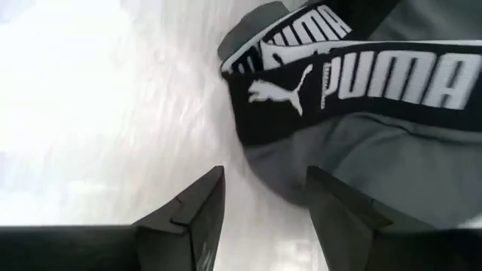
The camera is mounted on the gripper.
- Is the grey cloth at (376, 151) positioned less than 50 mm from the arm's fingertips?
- no
